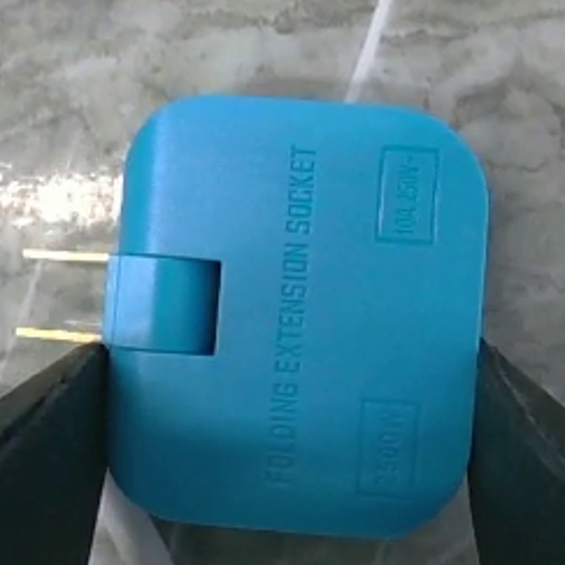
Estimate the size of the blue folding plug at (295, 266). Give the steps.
Actual span ≈ 6.5 cm
Opposite edges: (274, 532), (309, 103)
Span in pixels = sqrt((309 - 274)^2 + (532 - 103)^2) = 430 px
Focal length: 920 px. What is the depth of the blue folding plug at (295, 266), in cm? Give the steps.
Depth = focal length * actual span / span in pixels = 920 * 6.5 / 430 = 13.9 cm
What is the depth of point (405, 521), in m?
0.135
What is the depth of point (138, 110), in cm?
16.1
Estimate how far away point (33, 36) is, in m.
0.162
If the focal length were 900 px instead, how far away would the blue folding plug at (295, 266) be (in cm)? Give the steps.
Depth = focal length * actual span / span in pixels = 900 * 6.5 / 430 = 13.6 cm
